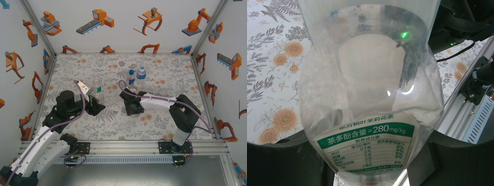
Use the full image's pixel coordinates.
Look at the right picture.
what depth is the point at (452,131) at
Close to 16.0 in.
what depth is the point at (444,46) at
Close to 8.8 in.
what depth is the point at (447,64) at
Close to 19.1 in.
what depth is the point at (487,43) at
Close to 22.8 in.
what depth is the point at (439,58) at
Close to 19.0 in.
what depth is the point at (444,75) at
Close to 18.3 in.
